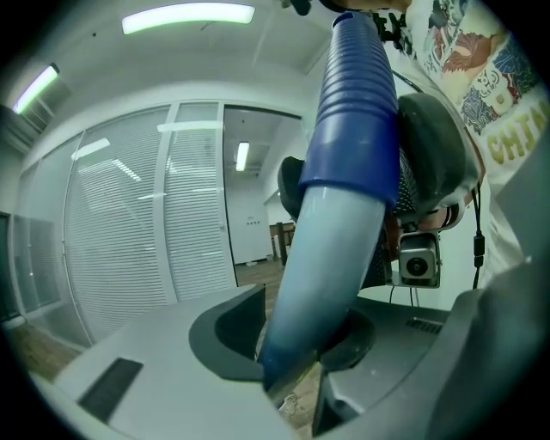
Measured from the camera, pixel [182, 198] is 79.8 cm away.
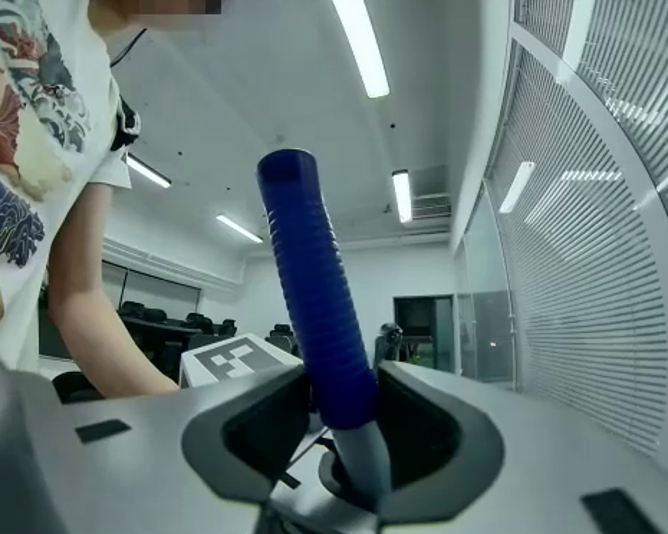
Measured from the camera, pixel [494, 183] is 140.2 cm away.
